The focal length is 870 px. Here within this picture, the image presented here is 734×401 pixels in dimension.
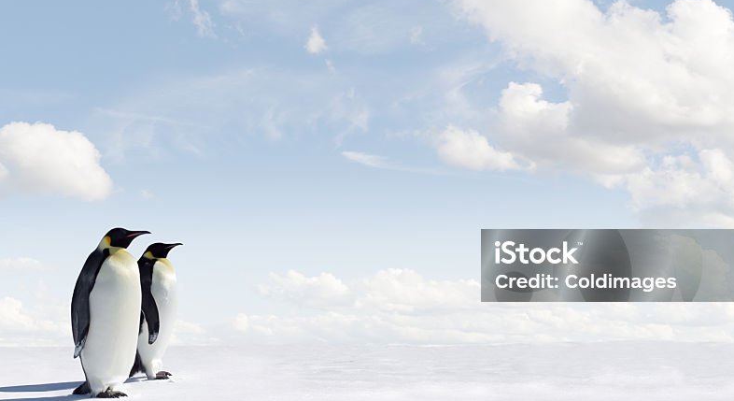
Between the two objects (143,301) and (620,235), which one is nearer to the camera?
(143,301)

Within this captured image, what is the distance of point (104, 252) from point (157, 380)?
205 cm

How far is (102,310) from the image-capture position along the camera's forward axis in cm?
855

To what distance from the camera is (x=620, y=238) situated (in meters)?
14.9

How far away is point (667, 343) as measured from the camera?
15.3m

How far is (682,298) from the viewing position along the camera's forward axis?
14698 millimetres

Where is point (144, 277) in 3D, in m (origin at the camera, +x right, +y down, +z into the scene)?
(-2.59, 0.89, 10.22)

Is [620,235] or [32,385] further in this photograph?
[620,235]

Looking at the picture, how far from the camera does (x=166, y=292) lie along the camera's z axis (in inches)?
405

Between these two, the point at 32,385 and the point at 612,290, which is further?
the point at 612,290

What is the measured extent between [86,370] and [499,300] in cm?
784

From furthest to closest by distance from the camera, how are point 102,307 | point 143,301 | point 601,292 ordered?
point 601,292 > point 143,301 > point 102,307

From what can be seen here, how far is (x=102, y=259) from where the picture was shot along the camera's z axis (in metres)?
8.67

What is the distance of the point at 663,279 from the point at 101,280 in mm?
9863

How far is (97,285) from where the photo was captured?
337 inches

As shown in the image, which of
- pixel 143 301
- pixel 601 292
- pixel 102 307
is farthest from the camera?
pixel 601 292

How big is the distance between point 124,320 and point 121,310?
4.0 inches

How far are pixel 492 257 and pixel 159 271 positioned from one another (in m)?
6.45

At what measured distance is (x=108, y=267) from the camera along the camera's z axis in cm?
861

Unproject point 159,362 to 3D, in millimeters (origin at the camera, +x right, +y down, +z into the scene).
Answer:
(-2432, 1892, 10308)

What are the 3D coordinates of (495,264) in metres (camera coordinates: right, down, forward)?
(2.19, 1.08, 14.81)

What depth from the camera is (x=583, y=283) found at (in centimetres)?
1462

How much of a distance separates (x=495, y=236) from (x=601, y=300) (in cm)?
209
